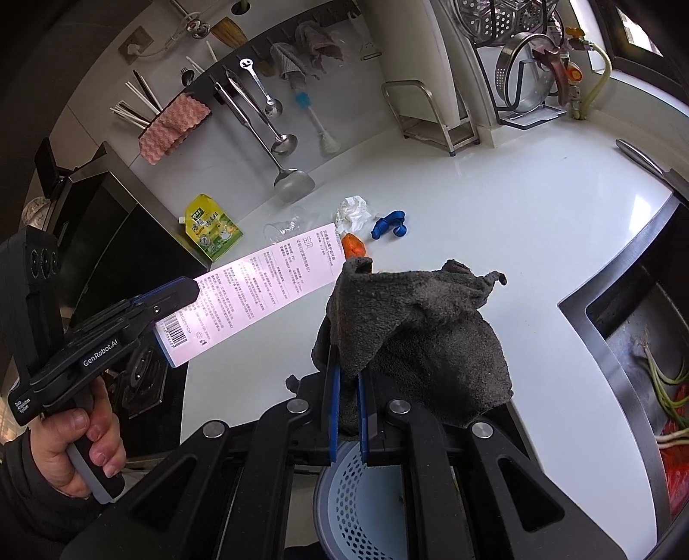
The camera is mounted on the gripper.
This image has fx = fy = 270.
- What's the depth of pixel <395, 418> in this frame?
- About 0.072 m.
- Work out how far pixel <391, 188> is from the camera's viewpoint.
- About 0.477 m.
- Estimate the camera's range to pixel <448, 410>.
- About 0.111 m.
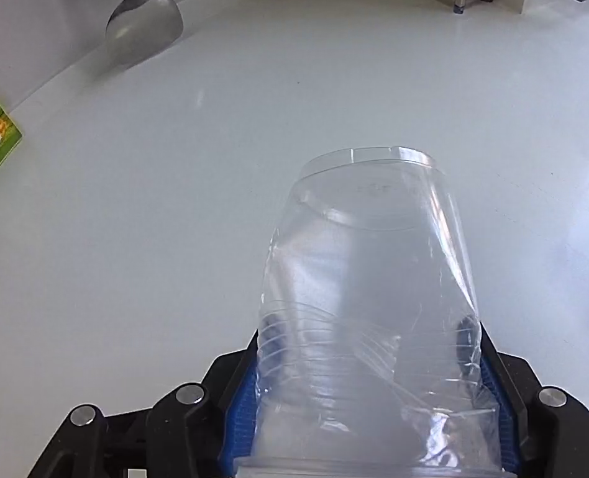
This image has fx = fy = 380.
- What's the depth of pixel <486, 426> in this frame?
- About 0.071 m.
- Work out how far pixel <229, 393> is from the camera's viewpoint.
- About 0.087 m.
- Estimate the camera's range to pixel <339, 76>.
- About 0.335 m.
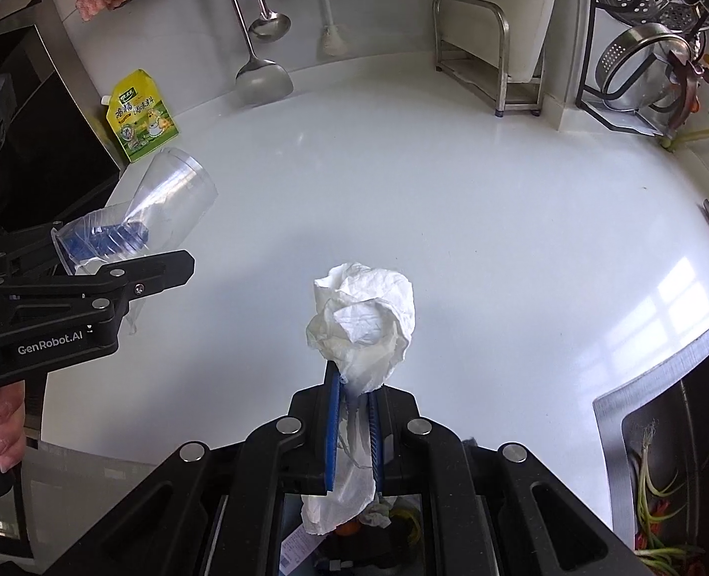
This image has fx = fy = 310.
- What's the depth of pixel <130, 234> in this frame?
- About 0.119 m.
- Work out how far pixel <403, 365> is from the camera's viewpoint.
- About 0.198 m.
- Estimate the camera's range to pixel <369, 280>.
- About 0.121 m.
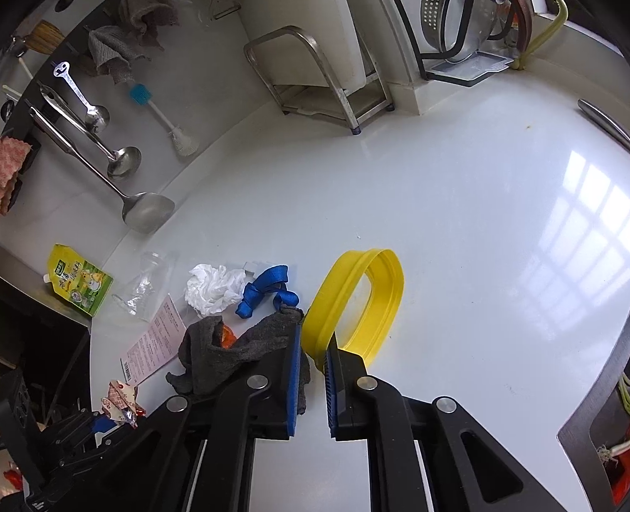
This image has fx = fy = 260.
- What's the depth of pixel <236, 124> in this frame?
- About 0.431 m.
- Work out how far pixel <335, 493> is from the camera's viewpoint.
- About 0.119 m.
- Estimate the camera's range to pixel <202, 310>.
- About 0.232 m.
